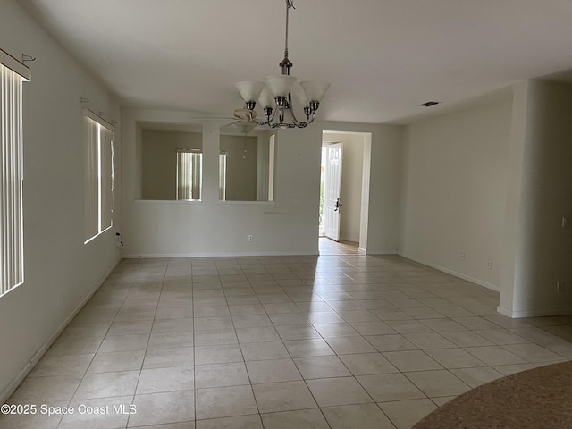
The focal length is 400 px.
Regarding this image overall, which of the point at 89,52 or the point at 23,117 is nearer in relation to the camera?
the point at 23,117

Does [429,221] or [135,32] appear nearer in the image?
[135,32]

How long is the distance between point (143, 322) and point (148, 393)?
52.9 inches

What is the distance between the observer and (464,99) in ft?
16.3

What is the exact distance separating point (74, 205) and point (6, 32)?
1.71m

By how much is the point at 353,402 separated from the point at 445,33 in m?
2.55

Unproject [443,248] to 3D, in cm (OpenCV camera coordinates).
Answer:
(246, 54, 627)

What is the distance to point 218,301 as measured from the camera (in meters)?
4.41

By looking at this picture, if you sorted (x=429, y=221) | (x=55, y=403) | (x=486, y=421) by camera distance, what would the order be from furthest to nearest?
(x=429, y=221), (x=55, y=403), (x=486, y=421)

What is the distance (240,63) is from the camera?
3725 mm

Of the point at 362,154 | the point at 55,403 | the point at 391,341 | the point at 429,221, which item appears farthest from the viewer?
the point at 362,154

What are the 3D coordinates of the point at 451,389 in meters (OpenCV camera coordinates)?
(1.08, 1.14, 2.62)

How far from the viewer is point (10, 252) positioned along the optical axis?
2434 millimetres

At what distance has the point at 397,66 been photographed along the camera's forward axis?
12.1 feet

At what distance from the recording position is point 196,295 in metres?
4.62

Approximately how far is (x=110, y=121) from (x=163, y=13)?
10.6 feet

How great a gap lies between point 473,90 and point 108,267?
16.6 ft

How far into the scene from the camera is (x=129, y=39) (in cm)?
315

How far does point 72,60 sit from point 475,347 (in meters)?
4.33

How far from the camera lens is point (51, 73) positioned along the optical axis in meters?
3.14

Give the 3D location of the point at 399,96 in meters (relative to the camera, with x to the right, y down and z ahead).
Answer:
(1.38, -1.45, 4.91)

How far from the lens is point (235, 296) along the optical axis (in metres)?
4.64

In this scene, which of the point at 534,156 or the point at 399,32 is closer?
the point at 399,32
